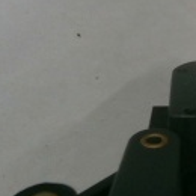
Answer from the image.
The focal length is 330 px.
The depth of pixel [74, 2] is 135 millimetres.
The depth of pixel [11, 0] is 139 millimetres.
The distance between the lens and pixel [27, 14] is 135 millimetres.
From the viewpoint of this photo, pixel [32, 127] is 116 millimetres away.
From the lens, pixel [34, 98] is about 120 millimetres away.
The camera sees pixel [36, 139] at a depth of 115 millimetres.
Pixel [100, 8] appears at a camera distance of 132 millimetres.
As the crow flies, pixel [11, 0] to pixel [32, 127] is 54 millimetres.
